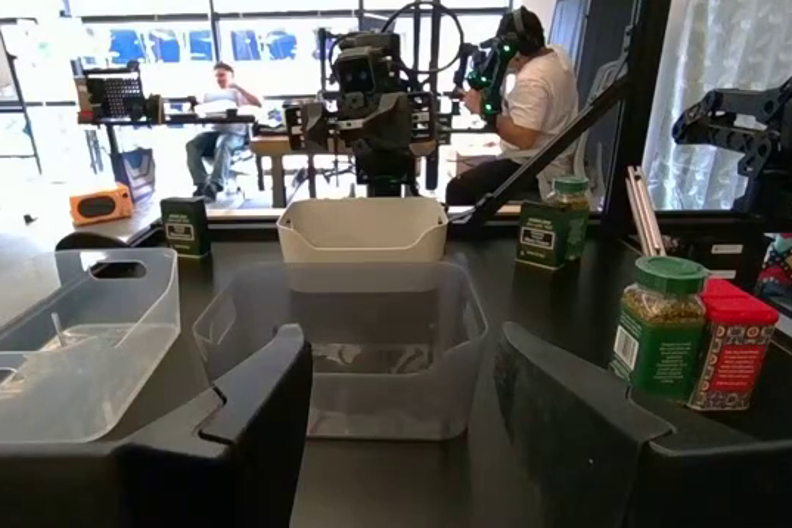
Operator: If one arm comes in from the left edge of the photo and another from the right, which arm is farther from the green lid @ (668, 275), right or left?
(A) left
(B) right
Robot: (A) left
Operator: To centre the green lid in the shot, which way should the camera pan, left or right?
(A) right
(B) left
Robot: (A) right
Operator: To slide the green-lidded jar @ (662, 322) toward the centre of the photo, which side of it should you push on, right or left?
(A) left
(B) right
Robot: (B) right
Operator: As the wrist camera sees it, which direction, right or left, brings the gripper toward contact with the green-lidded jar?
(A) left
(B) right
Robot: (B) right
